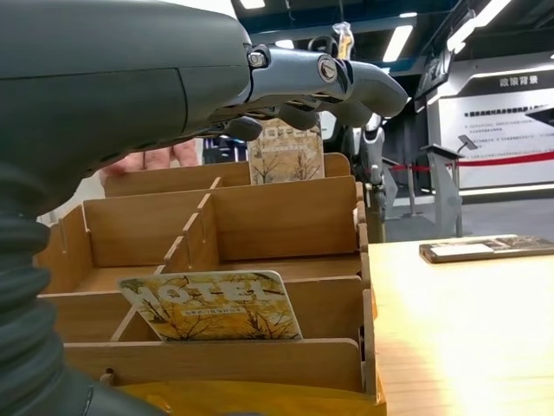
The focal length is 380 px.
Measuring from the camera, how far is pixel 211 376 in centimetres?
13.9

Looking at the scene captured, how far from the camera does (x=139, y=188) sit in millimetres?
287

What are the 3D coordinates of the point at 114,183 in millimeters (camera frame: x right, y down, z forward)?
(-121, -18, 288)

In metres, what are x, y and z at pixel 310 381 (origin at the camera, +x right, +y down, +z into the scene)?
(0.012, 0.062, 0.132)

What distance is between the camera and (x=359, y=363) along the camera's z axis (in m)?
0.128

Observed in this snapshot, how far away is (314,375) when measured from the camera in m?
0.131

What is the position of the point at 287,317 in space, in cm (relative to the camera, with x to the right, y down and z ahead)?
(0.4, 3.6, 12.5)

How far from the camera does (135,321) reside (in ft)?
0.515

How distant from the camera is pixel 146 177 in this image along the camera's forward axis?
0.286 m

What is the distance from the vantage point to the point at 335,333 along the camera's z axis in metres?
0.155

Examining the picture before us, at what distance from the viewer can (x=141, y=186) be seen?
0.942 ft

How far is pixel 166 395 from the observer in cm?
14.0
